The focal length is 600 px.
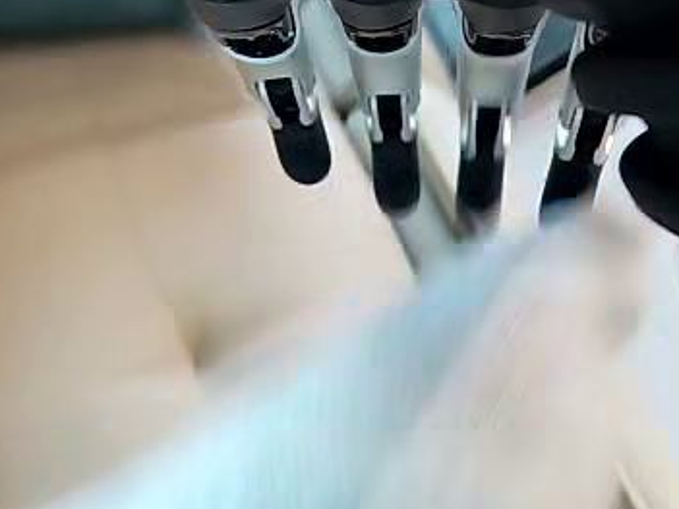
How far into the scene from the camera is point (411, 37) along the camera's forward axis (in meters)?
0.15

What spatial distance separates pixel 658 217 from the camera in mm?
53

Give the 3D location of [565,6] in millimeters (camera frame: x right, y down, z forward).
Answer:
(22, -24, 57)

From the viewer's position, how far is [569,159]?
15.7cm

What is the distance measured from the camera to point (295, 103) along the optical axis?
15.3 cm

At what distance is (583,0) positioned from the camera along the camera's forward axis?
5.4 centimetres

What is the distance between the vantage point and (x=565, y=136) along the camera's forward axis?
155 millimetres

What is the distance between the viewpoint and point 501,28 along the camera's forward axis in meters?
0.13

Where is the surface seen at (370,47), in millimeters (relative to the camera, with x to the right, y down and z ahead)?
(8, -50, 152)

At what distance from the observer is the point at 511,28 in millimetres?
126

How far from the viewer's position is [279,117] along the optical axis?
156 mm
